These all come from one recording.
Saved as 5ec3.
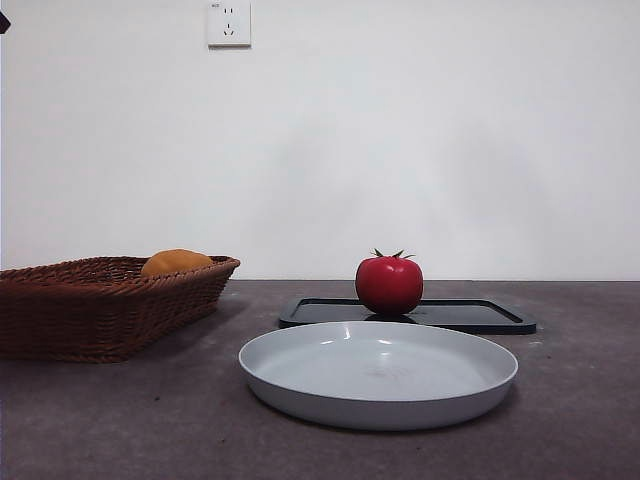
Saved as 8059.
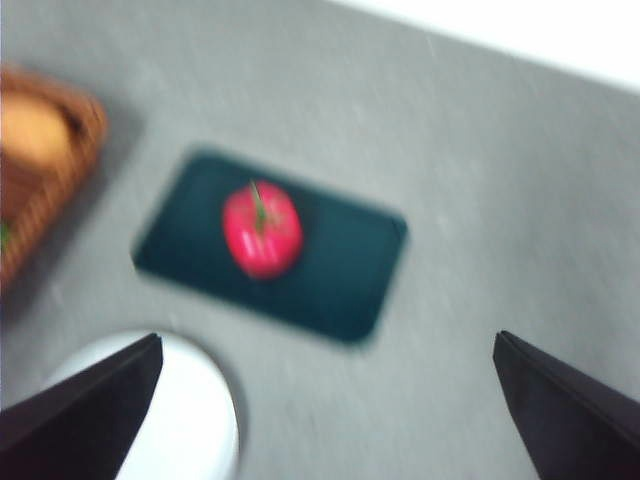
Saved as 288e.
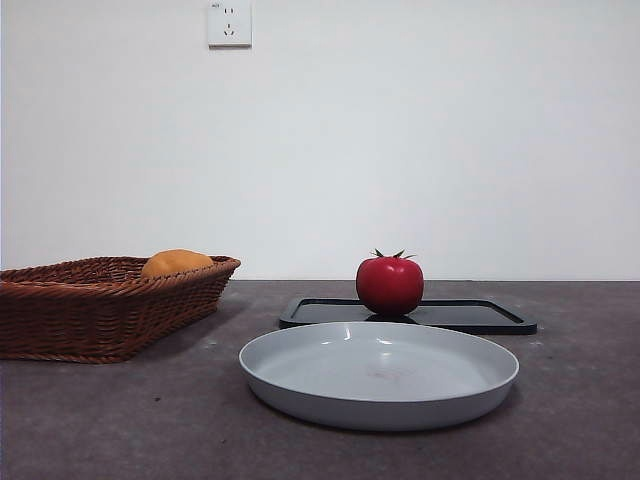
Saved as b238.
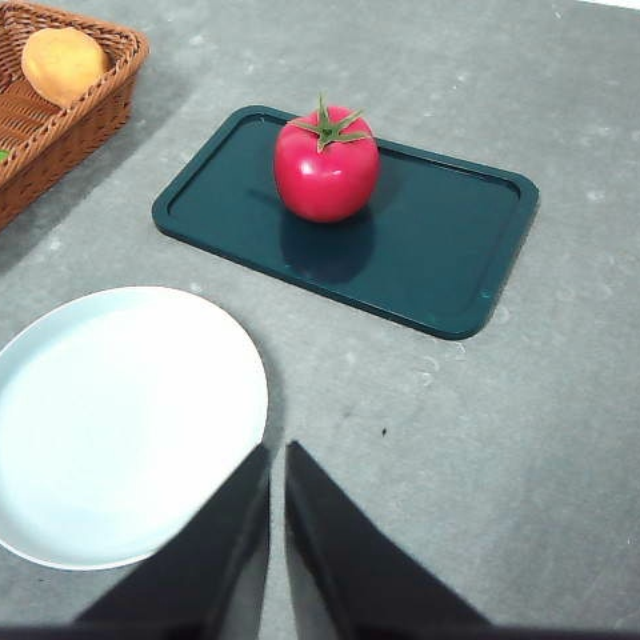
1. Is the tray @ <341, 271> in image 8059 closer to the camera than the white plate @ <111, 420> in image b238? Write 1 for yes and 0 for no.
0
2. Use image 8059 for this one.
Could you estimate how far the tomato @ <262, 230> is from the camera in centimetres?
42.4
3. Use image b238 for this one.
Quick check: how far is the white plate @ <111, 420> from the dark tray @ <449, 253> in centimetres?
25.9
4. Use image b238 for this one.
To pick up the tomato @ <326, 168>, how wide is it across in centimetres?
7.4
